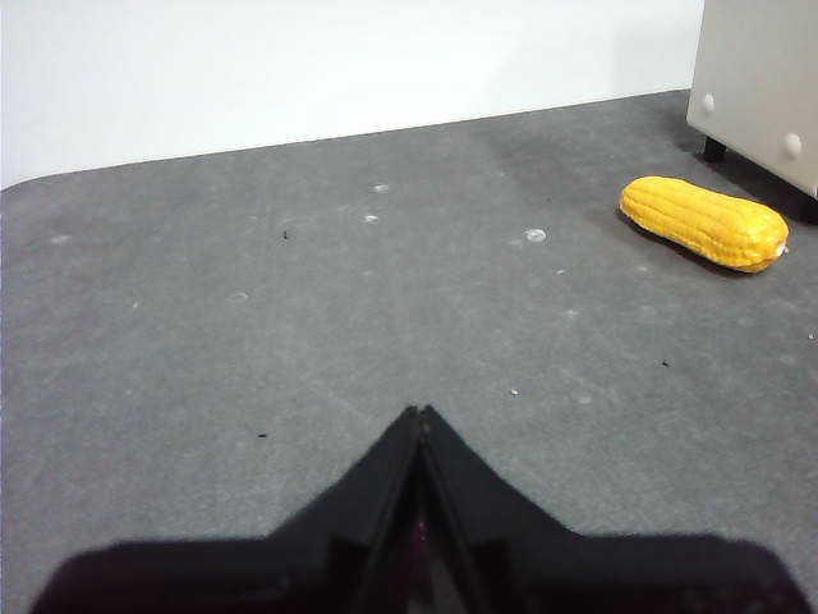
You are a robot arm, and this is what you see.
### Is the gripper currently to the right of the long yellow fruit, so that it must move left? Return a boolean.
false

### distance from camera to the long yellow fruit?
0.366m

